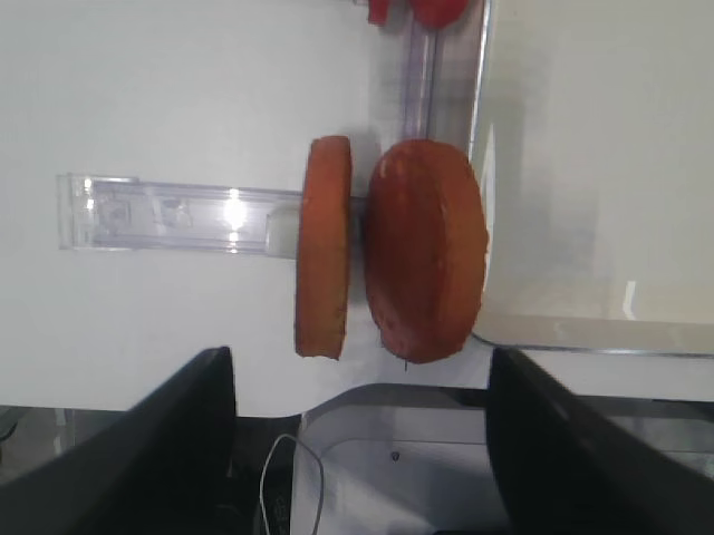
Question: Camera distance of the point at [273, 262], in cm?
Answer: about 29.1 cm

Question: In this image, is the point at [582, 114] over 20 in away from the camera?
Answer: no

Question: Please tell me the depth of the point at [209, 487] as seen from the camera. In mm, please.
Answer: about 102 mm

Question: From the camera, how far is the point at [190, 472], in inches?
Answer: about 3.6 in

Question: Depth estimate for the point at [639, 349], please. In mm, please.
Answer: about 284 mm

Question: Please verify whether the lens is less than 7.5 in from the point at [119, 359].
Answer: no

